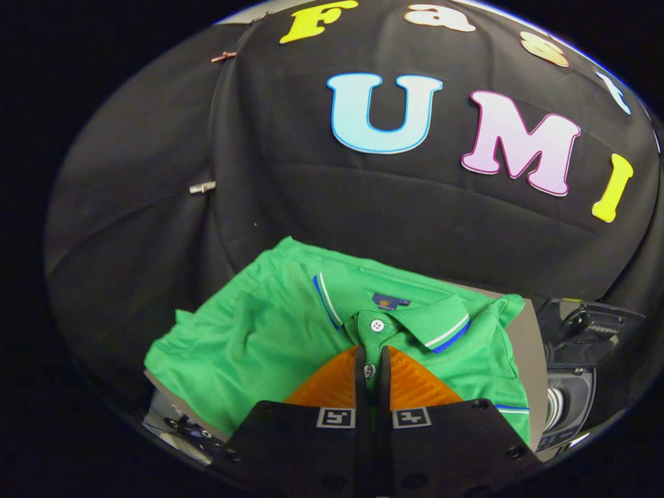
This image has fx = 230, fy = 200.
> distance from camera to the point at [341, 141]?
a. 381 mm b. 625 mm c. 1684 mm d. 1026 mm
b
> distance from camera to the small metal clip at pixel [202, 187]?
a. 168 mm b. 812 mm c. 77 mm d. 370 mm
b
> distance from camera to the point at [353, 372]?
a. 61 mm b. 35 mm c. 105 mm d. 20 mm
c
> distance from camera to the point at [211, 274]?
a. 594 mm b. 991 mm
b
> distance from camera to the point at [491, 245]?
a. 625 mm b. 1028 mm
a
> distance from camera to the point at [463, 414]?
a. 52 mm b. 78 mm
a
